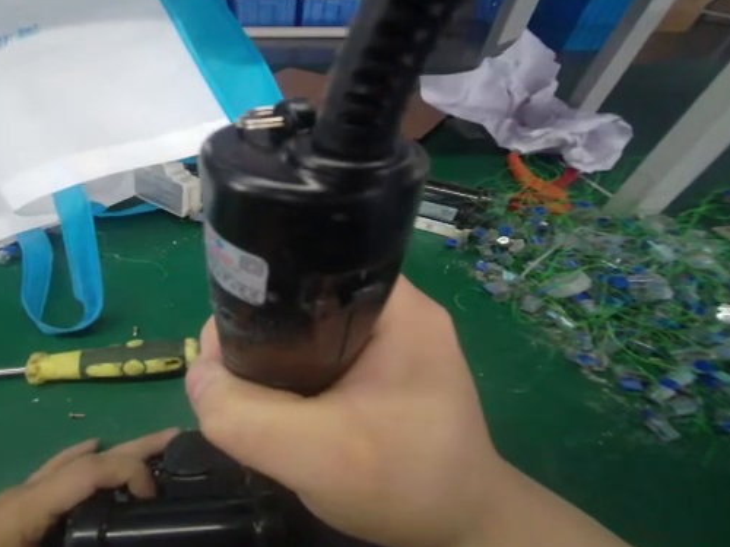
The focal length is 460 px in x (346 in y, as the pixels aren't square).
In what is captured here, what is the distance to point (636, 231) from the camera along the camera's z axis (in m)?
0.467

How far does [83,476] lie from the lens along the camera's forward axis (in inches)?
7.86

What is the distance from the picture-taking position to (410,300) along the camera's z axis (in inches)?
5.05

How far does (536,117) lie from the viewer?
71.2cm

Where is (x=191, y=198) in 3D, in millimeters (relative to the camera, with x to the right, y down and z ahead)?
(-172, -97, 434)

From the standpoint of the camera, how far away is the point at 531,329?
17.07 inches

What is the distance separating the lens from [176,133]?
0.340m

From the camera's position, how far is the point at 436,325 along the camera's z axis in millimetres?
131

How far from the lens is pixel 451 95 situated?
0.623 metres

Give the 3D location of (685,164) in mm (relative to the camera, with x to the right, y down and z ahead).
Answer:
(270, -130, 460)

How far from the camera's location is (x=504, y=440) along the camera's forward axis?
0.359 m

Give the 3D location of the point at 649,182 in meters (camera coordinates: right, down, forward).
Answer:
(0.253, -0.116, 0.483)
